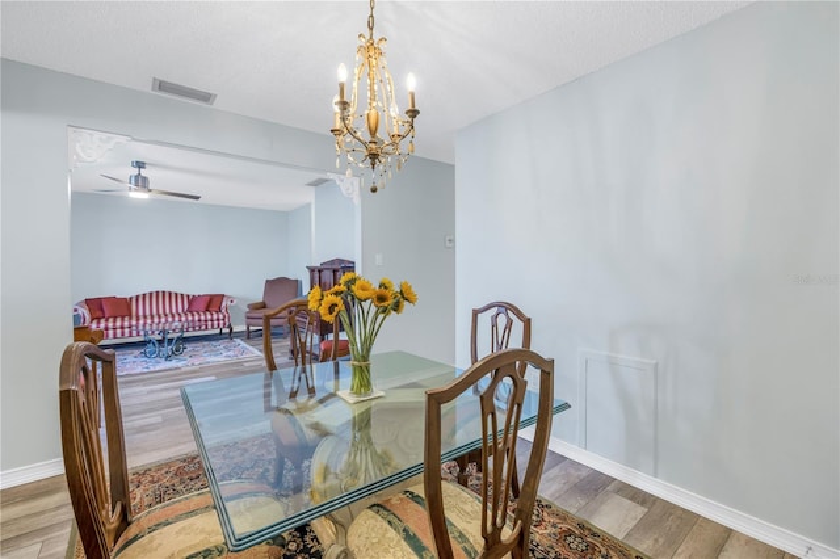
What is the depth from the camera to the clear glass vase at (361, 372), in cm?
155.0
